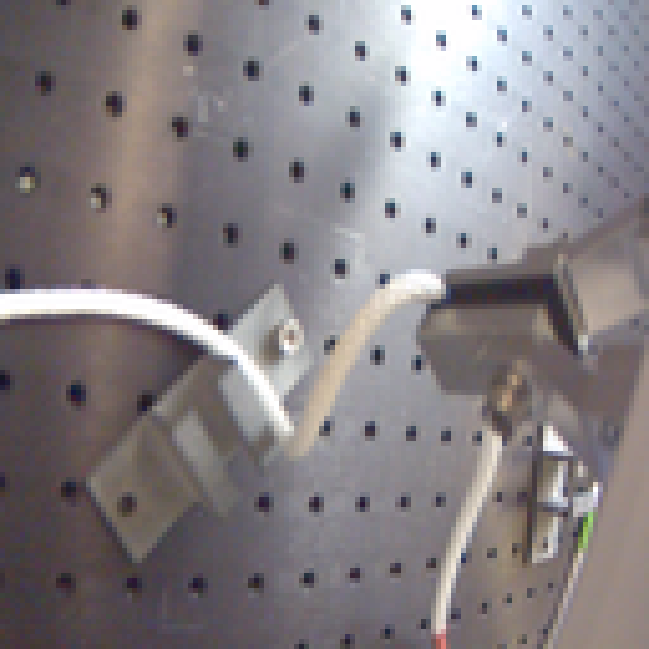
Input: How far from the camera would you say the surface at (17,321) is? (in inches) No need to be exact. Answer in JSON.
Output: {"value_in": 6}
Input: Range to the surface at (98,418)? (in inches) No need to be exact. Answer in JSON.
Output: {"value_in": 6}
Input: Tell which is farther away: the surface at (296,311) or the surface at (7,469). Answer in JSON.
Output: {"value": "surface at (296,311)"}
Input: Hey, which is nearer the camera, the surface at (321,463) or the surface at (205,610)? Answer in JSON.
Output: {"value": "surface at (205,610)"}
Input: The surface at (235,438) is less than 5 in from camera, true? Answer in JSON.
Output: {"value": false}
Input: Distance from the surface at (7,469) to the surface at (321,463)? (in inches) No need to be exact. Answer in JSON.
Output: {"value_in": 5}
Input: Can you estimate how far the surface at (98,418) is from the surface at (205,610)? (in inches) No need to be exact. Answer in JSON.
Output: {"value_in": 3}
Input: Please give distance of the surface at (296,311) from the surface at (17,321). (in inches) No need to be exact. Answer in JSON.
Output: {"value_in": 4}
